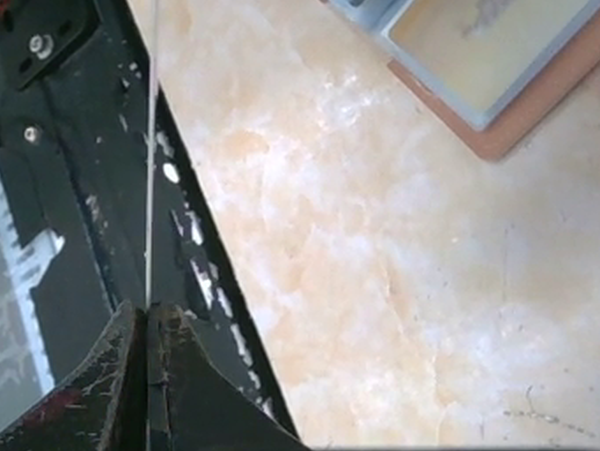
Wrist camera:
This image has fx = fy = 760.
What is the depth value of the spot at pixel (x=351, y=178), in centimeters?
Approximately 32.1 cm.
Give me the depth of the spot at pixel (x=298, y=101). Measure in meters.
Approximately 0.337 m.
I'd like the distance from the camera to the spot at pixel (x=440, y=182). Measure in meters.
Approximately 0.302 m.
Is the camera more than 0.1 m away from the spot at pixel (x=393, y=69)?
Yes.
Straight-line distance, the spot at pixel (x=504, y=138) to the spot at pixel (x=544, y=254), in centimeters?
Approximately 4.3 cm.
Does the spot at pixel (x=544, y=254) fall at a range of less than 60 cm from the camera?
Yes.
